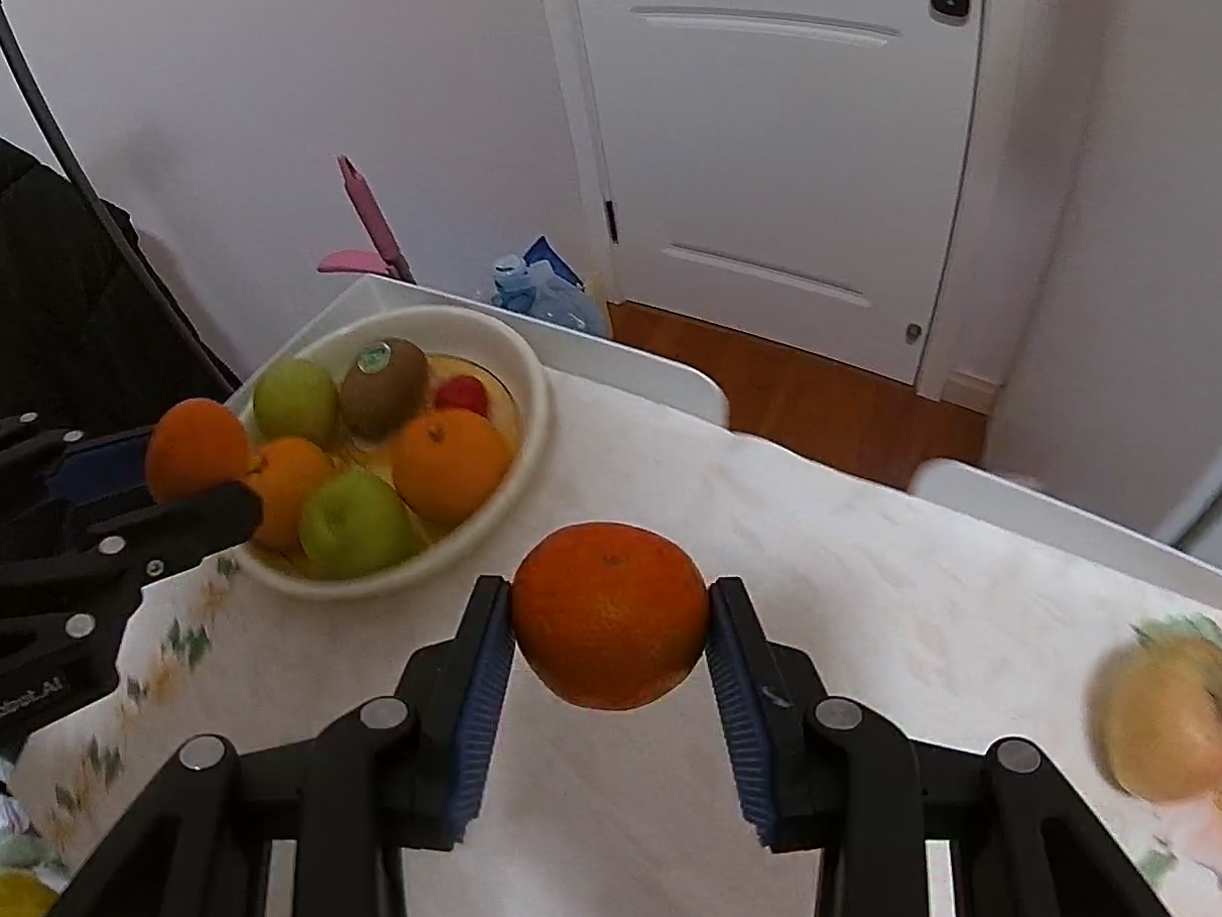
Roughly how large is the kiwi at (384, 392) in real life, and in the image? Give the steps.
Actual size ≈ 5.4 cm
Edges: (384, 341), (384, 436)
Apparent size = 436 - 341 = 95 px
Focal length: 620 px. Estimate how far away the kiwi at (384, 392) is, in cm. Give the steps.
Distance from the camera = focal length · actual size / apparent size = 620 · 5.4 / 95 = 35.2 cm
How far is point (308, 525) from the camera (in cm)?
25.3
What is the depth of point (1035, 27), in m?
0.591
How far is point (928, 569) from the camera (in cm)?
24.8
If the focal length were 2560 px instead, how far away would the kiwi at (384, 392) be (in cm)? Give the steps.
Distance from the camera = focal length · actual size / apparent size = 2560 · 5.4 / 95 = 145.5 cm
